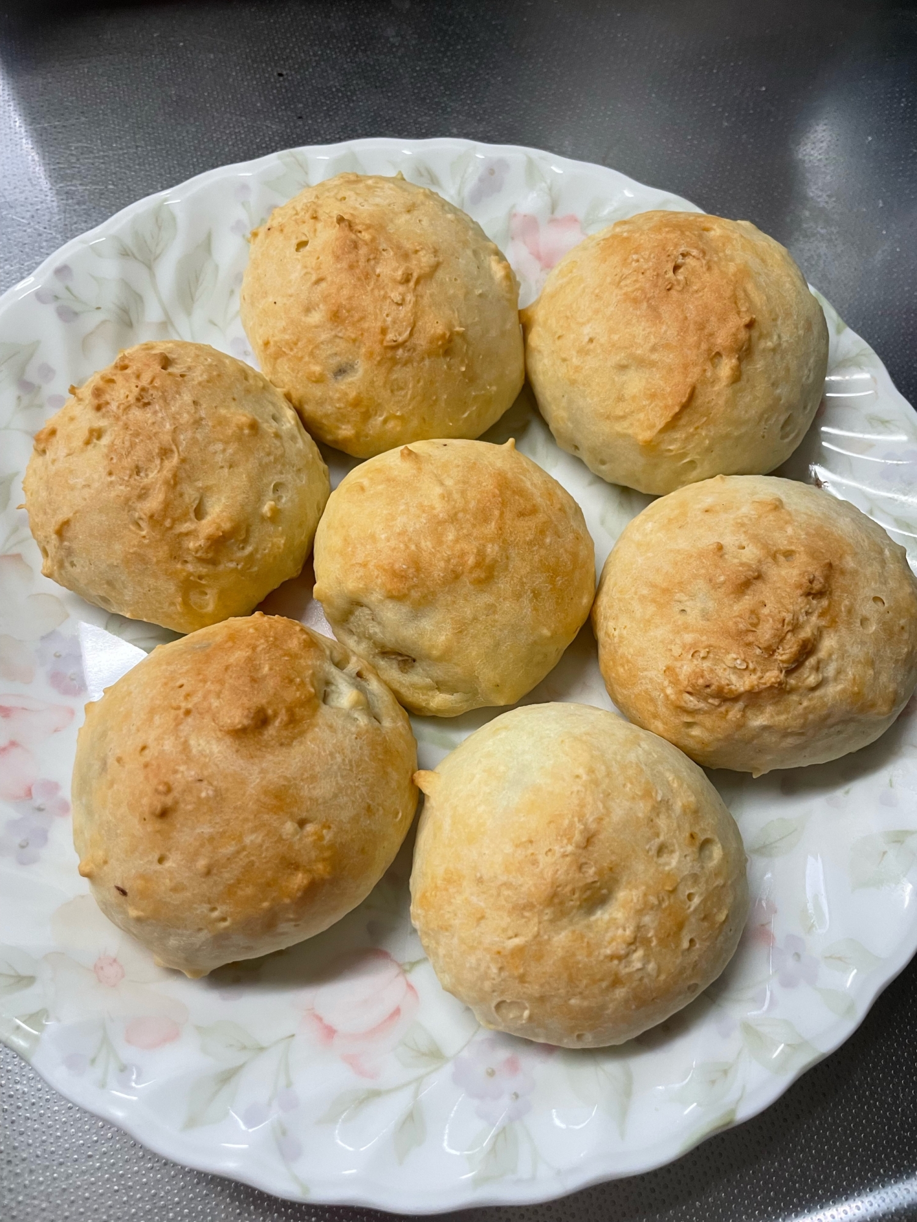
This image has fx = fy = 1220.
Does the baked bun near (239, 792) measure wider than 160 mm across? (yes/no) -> no
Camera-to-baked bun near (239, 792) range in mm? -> 239
